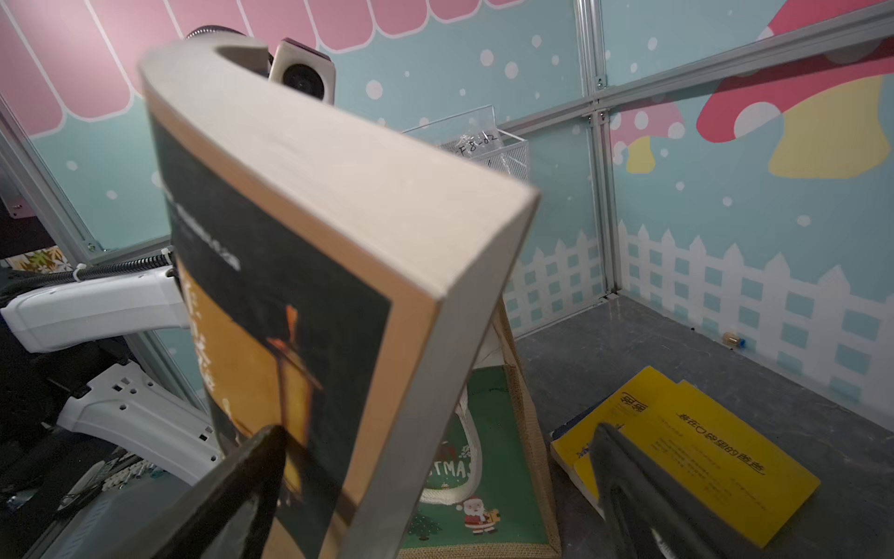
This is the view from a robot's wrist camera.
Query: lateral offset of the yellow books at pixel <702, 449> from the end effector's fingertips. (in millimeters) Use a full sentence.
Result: Lining my fingers up with the yellow books at pixel <702, 449> takes a sideways move of 308 millimeters right.
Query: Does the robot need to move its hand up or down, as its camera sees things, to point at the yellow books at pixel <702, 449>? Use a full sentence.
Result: In the camera picture, the vertical way to aim at the yellow books at pixel <702, 449> is down.
